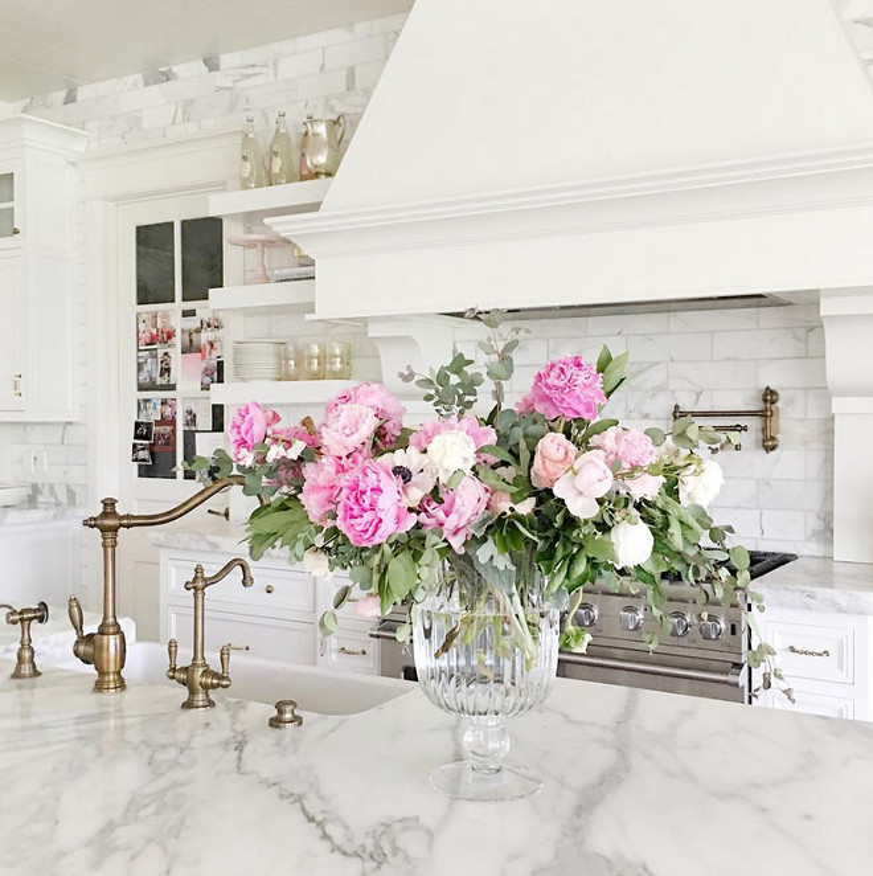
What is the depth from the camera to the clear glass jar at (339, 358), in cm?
376.6
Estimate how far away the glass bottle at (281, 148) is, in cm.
384.2
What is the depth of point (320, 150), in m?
3.709
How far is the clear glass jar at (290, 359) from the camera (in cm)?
385.2
